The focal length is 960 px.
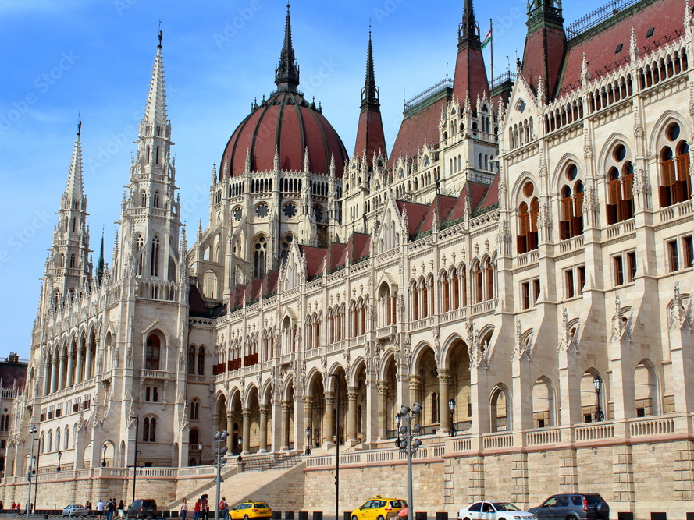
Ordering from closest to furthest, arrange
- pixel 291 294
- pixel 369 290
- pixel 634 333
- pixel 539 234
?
pixel 634 333 < pixel 539 234 < pixel 369 290 < pixel 291 294

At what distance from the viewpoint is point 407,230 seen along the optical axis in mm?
59851

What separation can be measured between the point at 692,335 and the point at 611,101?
12.8 metres

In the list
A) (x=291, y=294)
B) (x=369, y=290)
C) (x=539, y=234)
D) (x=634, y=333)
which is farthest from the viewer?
(x=291, y=294)

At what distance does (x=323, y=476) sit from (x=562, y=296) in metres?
18.1

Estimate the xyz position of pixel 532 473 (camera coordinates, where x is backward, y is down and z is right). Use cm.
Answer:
(-3920, 874, 759)

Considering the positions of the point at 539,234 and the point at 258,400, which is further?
the point at 258,400

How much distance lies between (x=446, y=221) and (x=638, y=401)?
2072 cm

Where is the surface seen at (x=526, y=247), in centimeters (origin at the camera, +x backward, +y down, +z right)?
(-4715, -61, 882)

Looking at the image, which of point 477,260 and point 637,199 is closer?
point 637,199

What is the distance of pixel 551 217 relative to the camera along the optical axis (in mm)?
45374

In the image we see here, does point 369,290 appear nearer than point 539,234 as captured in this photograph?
No

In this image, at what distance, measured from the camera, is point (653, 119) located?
41031mm

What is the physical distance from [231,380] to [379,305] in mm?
22661

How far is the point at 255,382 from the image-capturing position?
75373mm

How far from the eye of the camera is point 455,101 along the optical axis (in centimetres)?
7052

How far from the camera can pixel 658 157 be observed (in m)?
40.5

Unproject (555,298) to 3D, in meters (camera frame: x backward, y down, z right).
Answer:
(-44.37, 1.77, 9.64)

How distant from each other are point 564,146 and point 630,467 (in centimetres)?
1676

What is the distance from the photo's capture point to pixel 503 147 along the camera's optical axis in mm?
49484

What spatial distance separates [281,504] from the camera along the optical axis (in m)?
54.1

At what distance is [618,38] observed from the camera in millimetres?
46469

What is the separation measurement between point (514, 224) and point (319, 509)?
19154 mm
